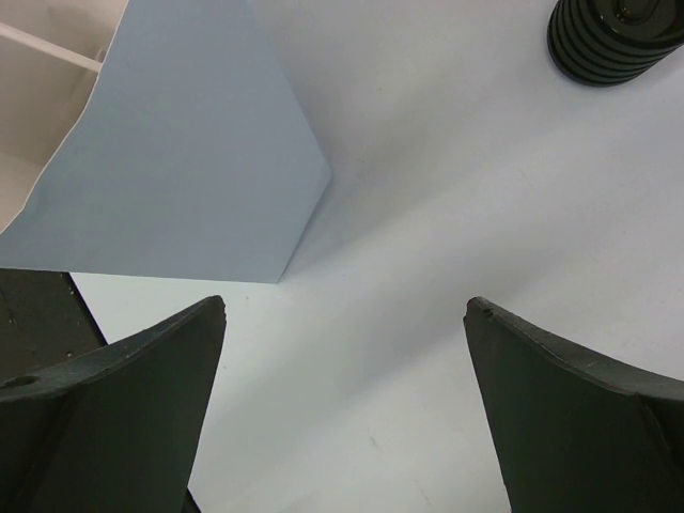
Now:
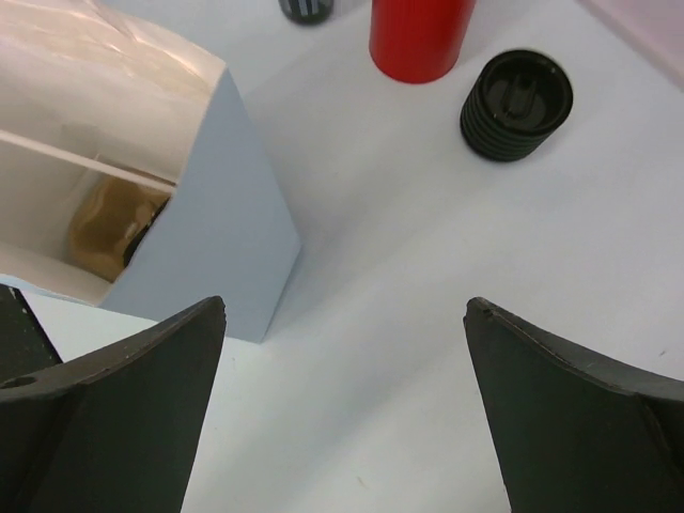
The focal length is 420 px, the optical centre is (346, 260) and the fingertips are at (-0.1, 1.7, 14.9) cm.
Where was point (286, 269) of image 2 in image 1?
[310, 203]
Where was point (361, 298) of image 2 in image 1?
[396, 244]
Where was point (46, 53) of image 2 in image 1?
out of view
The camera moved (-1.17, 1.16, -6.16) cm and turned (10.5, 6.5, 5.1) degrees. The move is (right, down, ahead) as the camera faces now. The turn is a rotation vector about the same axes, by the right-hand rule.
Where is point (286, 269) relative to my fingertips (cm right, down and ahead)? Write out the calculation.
In image 1: (310, 203)
Lens distortion: small
With the camera's turn undone = (310, 203) rotated by (-10.5, -6.5, -5.1) degrees = (260, 286)
Shift in x = 260 − 286 = -26 px
Pixels from centre = 260 − 346 = -86 px
Depth = (focal length × move right − pixels from centre × move ahead) / shift = (420 × (-1.17) − (-86) × (-6.16)) / (-26) = (-491.4 − 529.76) / (-26) = -1021.16 / (-26) = 39.3 cm
Right of the camera = (x − centre x) × depth / focal length = (286 − 346) × 39.3 / 420 = -5.6 cm
Down from the camera = (y − centre y) × depth / focal length = (269 − 260) × 39.3 / 420 = 0.8 cm
Offset = (right, down, depth) − fingertips = (-5.6, 0.8, 39.3) − (-0.1, 1.7, 14.9) = (-5.5, -0.9, 24.4) cm
Between the fingers? no
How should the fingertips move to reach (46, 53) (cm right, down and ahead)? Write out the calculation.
In image 1: out of view, so can't triangulate
Depth by eye ≈ 24.9 cm
Right of the camera ≈ -18.1 cm
Down from the camera ≈ -12.4 cm
Offset = (right, down, depth) − fingertips = (-18.1, -12.4, 24.9) − (-0.1, 1.7, 14.9) = (-18.0, -14.1, 10.0) cm
Between the fingers? no
